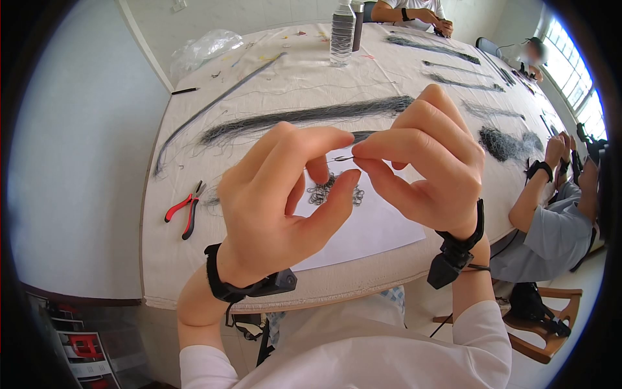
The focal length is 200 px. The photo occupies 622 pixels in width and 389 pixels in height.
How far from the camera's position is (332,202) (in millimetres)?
122

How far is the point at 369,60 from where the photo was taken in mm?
499

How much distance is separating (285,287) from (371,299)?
32.0 centimetres

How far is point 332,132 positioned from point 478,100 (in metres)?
0.76

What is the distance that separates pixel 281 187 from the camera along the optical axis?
0.10m

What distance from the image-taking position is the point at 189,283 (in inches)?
7.96

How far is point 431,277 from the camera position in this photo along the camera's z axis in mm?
161

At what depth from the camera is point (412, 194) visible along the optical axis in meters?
0.12

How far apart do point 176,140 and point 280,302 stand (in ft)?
1.46

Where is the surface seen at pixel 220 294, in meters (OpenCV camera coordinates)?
(-0.089, 0.098, 0.162)

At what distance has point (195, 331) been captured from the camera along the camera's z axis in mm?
194

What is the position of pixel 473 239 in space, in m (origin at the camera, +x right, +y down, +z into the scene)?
(0.167, 0.045, 0.147)

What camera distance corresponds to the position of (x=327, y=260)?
305mm

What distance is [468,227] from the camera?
5.44 inches

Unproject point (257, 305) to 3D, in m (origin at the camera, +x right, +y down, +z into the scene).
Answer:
(-0.088, 0.180, 0.282)
